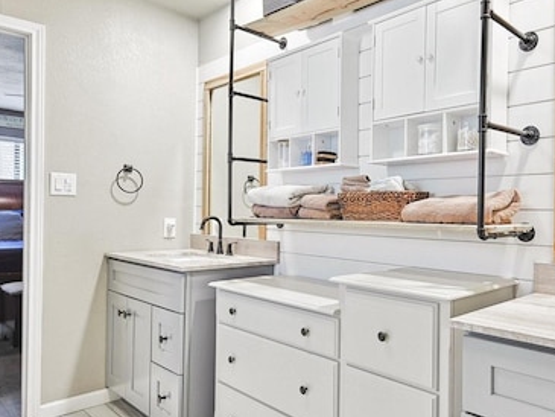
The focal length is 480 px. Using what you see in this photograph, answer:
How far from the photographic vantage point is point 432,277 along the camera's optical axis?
1.70 meters

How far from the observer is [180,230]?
11.4 ft

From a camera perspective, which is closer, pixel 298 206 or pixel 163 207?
pixel 298 206

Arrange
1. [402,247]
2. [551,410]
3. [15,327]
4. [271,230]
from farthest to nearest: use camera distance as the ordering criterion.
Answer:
[15,327] > [271,230] > [402,247] > [551,410]

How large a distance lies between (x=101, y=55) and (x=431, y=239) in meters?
2.35

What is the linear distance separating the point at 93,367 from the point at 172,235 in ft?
3.10

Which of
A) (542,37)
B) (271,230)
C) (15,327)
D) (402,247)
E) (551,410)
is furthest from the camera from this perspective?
(15,327)

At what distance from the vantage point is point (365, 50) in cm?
221

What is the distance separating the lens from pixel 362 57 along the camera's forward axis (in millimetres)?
2218

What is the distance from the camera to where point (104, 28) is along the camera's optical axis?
10.3 ft

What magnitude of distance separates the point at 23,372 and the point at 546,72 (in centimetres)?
304

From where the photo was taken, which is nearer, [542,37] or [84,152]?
[542,37]

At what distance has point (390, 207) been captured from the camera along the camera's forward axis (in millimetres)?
1847

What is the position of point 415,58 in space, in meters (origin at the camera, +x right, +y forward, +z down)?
(0.56, 1.84, -0.60)

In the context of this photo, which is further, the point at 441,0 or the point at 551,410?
the point at 441,0

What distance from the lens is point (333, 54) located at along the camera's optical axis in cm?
223

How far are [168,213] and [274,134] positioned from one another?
3.95 feet

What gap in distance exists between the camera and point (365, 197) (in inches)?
76.5

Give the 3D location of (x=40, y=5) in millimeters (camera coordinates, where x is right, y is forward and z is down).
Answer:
(-1313, 2926, -1146)

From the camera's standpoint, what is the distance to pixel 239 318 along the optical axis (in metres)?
2.13

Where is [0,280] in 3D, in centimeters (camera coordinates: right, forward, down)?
(-243, 466, 65)

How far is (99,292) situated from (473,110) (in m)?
2.49

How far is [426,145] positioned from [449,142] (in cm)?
11
